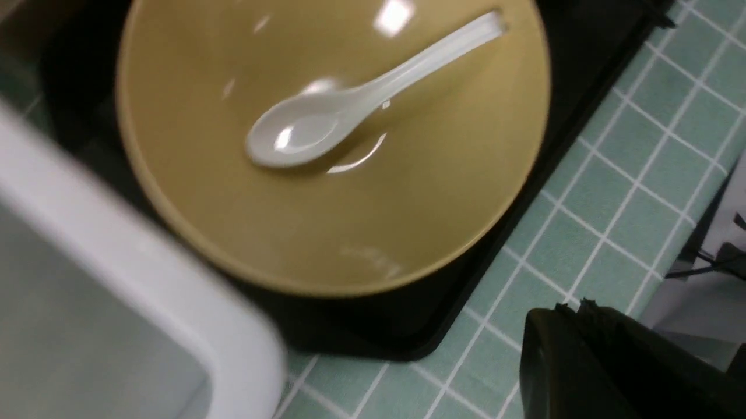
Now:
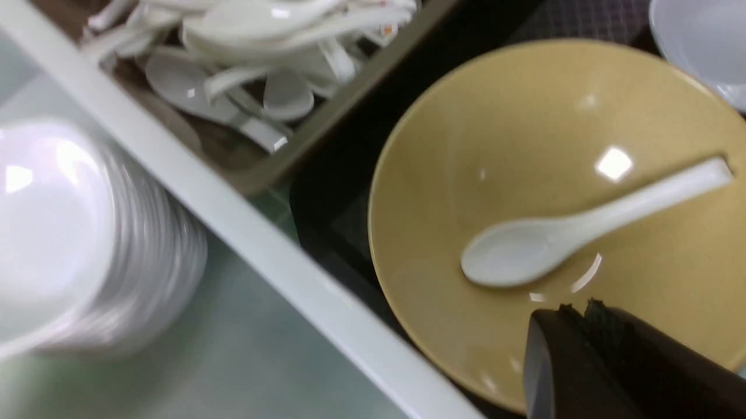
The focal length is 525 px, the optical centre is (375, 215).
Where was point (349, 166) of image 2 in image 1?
[112, 39]
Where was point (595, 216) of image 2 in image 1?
[382, 81]
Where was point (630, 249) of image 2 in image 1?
[419, 116]
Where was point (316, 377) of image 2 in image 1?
[92, 284]
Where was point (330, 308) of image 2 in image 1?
[38, 175]
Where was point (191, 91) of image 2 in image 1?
out of view
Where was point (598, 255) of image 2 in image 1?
[391, 125]
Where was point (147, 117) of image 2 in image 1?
out of view
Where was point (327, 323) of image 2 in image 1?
[35, 194]
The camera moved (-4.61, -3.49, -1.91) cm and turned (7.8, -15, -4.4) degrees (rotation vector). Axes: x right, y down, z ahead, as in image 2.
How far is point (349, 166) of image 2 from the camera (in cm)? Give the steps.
In image 1: (112, 39)
Lens distortion: small
Corrected for the turn = (112, 39) rotated by (-7.8, 15, 4.4) degrees = (283, 115)
Parallax in x = 283 - 349 = -66 px
Pixels from centre = 283 - 375 = -92 px
Depth = (focal length * move right - pixels from centre * move ahead) / parallax = (525 * (-4.61) - (-92) * (-1.91)) / (-66) = (-2420.25 - 175.72) / (-66) = -2595.97 / (-66) = 39.3 cm
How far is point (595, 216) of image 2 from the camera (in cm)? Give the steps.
In image 1: (382, 81)
Lens distortion: small
Corrected for the turn = (382, 81) rotated by (-7.8, 15, 4.4) degrees = (529, 158)
Parallax in x = 529 - 595 = -66 px
Pixels from centre = 529 - 375 = 154 px
Depth = (focal length * move right - pixels from centre * move ahead) / parallax = (525 * (-4.61) - 154 * (-1.91)) / (-66) = (-2420.25 - (-294.14)) / (-66) = -2126.11 / (-66) = 32.2 cm
